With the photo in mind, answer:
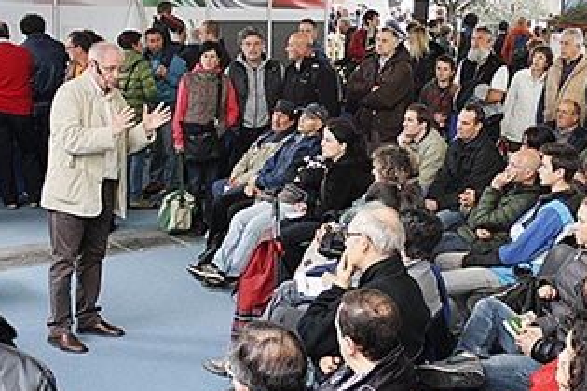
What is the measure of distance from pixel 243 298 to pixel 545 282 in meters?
1.77

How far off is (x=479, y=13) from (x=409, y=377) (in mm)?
11443

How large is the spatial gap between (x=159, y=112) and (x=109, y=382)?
1409mm

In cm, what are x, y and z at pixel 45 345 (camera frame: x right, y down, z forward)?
(-128, 79, 564)

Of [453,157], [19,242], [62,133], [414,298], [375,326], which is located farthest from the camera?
[19,242]

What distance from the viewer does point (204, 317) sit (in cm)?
620

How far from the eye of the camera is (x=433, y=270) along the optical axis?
176 inches

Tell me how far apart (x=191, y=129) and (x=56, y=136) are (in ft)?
8.81

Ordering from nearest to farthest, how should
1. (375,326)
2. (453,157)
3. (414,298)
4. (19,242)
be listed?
(375,326)
(414,298)
(453,157)
(19,242)

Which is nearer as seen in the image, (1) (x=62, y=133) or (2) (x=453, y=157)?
(1) (x=62, y=133)

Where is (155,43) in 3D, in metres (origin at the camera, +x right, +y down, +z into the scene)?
(-1.19, -1.32, 9.38)

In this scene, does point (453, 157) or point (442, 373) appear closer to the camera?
point (442, 373)

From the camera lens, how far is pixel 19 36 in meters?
10.0

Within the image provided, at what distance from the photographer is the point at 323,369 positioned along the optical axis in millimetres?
3805

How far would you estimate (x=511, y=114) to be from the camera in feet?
26.8

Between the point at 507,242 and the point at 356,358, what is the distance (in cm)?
254

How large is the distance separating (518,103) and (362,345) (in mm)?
5339

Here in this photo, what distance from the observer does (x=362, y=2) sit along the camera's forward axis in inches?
745

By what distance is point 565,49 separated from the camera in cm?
796

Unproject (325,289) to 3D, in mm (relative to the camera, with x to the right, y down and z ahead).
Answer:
(131, 385, 4299)

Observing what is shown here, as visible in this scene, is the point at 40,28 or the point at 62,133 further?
the point at 40,28

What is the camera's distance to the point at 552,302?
438cm

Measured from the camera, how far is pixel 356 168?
20.6ft
